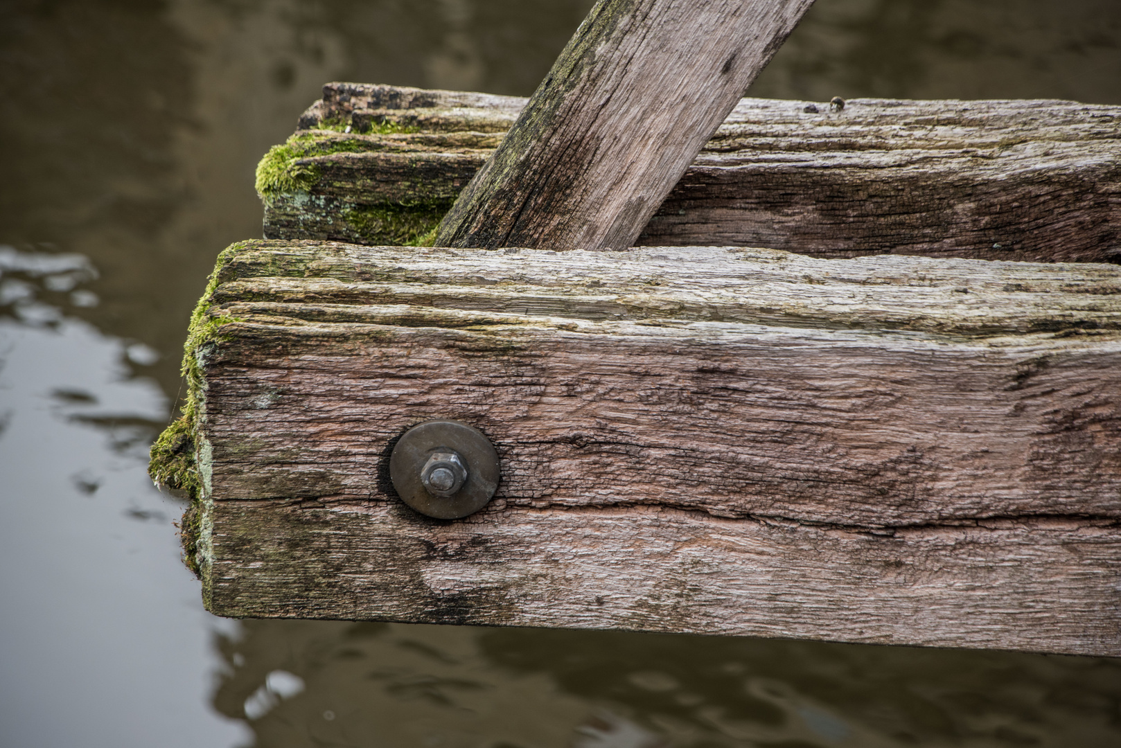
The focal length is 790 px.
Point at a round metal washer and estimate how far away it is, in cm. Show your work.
Location: (438, 442)
Opposite edges: (389, 456), (498, 479)
Apparent size = √((498 - 389)² + (479 - 456)²) = 111 px
Real size ≈ 6.0 cm
Depth = focal length × real size / apparent size = 790 × 6.0 / 111 = 42.7 cm
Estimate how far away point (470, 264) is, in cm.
46.1
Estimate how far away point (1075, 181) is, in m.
0.56
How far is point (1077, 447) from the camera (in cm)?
43.3
